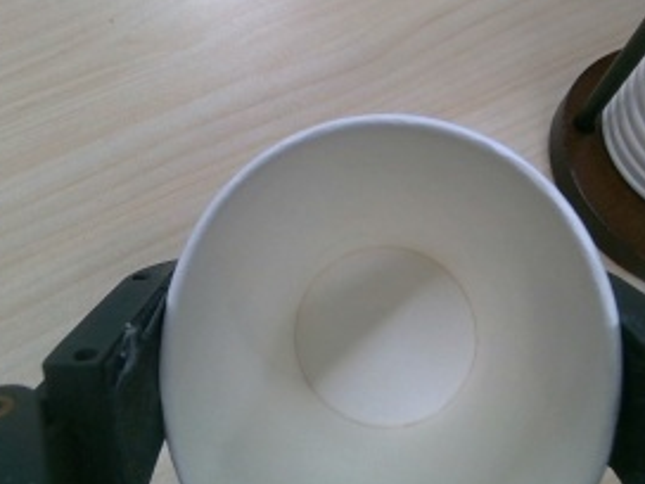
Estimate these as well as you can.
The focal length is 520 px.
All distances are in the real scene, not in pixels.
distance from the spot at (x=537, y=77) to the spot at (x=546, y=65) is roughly 9 mm
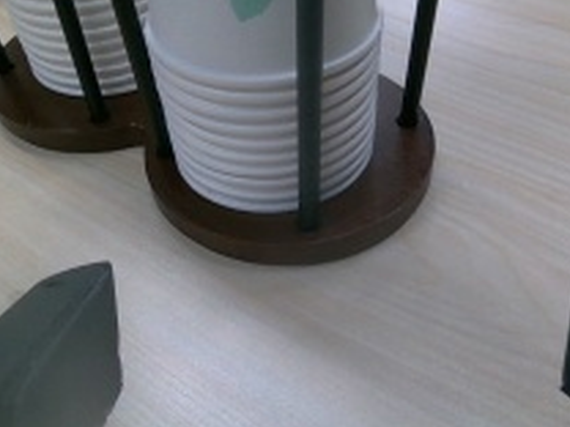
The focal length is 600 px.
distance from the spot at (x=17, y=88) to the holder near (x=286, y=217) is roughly 141 mm
